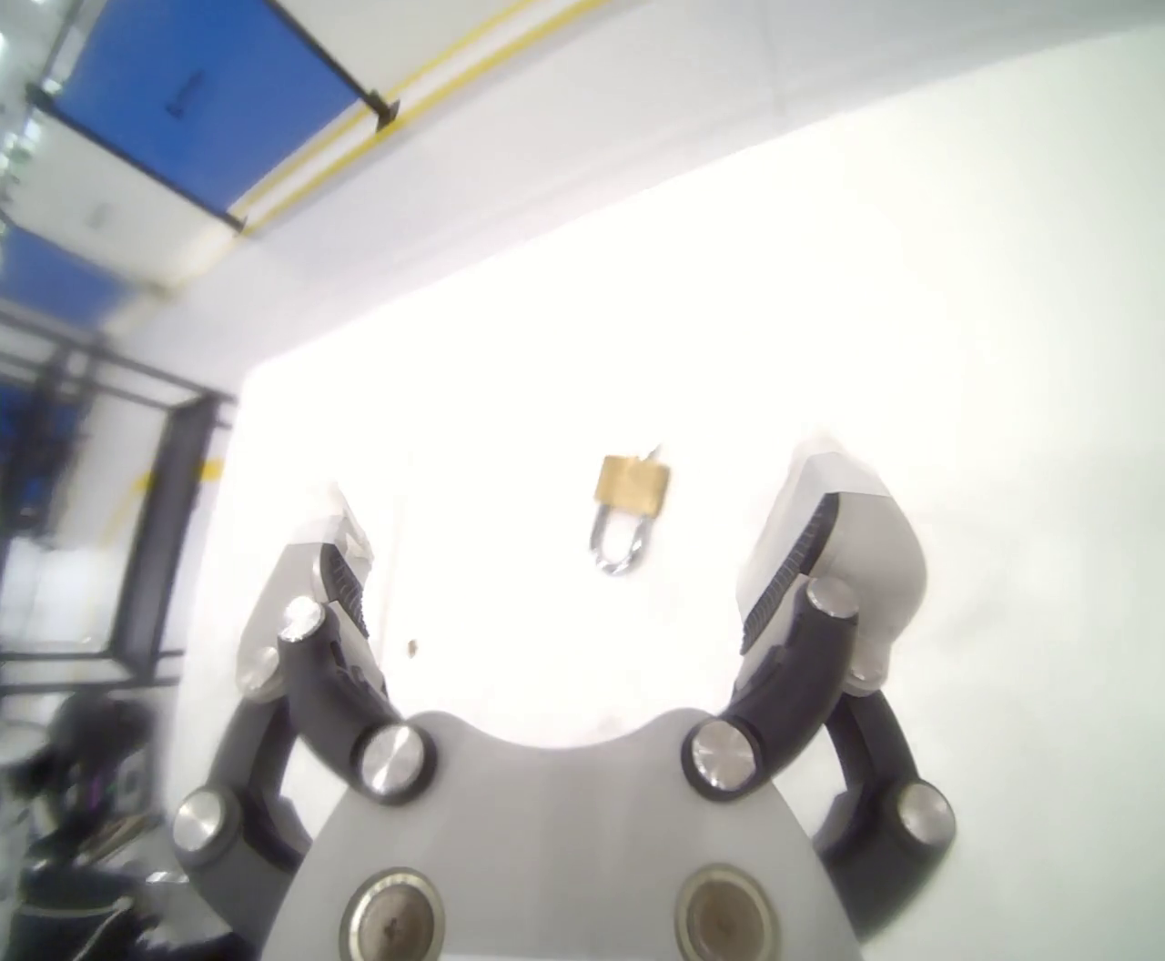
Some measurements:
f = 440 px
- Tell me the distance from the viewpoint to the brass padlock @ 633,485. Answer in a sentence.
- It's about 11in away.
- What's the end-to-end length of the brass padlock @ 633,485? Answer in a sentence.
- My estimate is 3in.
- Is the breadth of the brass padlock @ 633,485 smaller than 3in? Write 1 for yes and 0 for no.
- 1
